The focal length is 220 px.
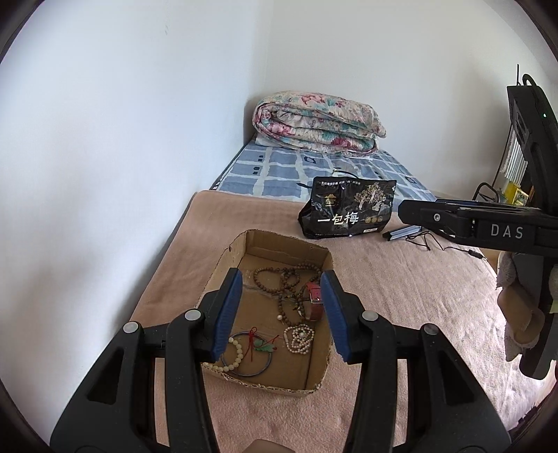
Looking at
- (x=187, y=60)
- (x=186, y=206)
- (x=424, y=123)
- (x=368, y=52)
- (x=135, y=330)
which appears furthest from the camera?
(x=424, y=123)

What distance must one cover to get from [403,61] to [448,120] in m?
0.664

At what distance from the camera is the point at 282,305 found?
33.4cm

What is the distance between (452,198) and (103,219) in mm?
2548

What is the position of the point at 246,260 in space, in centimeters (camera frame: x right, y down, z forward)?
(-6.4, 7.8, 40.5)

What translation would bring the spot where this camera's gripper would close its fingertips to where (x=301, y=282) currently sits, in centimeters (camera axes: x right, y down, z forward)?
(4.0, 8.0, 25.1)

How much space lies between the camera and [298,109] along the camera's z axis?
0.998m

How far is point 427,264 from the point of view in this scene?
45.3cm

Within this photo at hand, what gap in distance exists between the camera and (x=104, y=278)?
0.230 m

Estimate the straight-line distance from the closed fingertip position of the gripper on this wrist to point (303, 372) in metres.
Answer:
0.210

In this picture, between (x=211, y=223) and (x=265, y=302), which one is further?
(x=211, y=223)

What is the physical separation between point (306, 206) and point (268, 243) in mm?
135

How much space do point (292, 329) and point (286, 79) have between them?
5.102 ft

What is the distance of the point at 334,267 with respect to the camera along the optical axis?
1.405 ft

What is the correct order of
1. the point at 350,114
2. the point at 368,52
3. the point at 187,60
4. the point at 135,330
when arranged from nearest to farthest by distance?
1. the point at 135,330
2. the point at 187,60
3. the point at 350,114
4. the point at 368,52

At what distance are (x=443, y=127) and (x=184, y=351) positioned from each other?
7.057ft

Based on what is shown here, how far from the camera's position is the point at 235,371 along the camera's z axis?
23.0cm

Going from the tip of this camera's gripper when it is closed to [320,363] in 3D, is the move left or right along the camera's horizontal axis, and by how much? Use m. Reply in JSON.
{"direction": "right", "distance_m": 0.051}

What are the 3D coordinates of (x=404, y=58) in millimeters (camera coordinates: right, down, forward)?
(973, -1266, 1111)

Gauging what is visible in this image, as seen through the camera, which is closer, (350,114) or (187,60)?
(187,60)

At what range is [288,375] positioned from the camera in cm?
23.6

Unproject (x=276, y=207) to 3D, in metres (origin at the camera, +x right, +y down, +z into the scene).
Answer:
(-0.010, -0.035, 0.584)

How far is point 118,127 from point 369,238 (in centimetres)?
58.1

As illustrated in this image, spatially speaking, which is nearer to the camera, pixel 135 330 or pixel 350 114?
pixel 135 330

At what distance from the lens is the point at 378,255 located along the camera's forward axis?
0.472 meters

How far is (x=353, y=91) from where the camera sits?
4.358ft

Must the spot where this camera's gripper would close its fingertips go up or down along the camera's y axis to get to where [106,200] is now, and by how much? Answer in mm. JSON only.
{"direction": "up", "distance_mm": 63}
